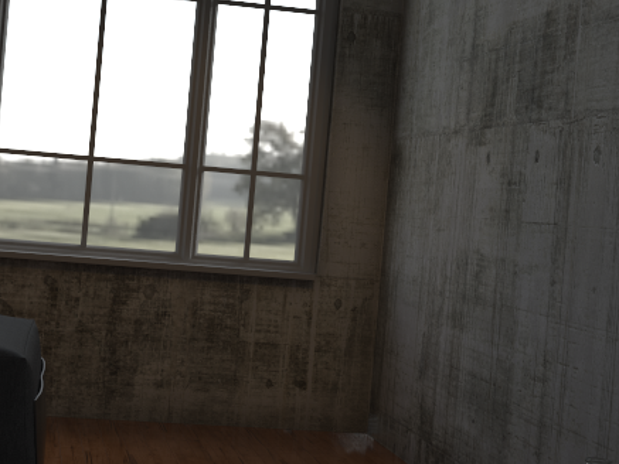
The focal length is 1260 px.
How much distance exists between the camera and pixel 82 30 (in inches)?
296

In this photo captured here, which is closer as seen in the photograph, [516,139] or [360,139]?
[516,139]

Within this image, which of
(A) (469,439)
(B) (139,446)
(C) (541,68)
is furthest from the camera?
(B) (139,446)

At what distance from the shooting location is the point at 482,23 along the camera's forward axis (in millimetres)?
6466

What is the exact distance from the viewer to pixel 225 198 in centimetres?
776

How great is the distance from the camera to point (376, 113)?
7872 millimetres

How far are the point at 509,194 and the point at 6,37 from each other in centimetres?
328

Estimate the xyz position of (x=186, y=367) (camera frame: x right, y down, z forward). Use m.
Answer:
(-0.75, 0.83, 7.67)

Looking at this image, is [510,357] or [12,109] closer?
[510,357]

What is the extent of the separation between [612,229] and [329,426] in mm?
3395

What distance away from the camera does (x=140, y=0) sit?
7594 mm

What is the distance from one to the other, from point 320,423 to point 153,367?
1.11 meters

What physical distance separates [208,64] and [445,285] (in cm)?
211

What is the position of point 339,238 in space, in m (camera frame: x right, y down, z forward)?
(0.18, 0.04, 7.85)

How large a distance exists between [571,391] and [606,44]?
4.58 feet

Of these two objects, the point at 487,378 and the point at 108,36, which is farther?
the point at 108,36

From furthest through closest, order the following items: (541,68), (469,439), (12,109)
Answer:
(12,109)
(469,439)
(541,68)

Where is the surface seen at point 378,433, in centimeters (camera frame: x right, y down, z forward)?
(42, 122, 770)

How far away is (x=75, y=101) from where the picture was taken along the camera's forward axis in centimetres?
753

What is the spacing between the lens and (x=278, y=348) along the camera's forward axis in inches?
307

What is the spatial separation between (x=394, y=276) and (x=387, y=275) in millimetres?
151

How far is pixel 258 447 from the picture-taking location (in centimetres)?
716

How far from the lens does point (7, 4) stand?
742 cm
